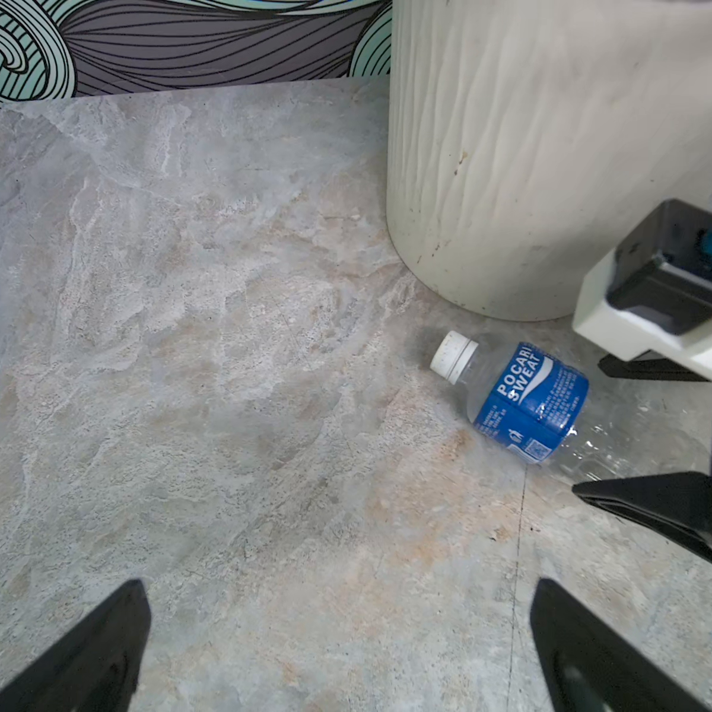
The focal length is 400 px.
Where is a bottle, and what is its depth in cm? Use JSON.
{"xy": [521, 400], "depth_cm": 23.7}
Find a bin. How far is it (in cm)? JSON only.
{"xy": [549, 153], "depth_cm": 20.0}
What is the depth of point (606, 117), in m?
0.18
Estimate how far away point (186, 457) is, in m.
0.29
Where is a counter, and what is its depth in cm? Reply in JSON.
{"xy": [148, 369], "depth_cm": 31.6}
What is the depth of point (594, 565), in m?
0.25
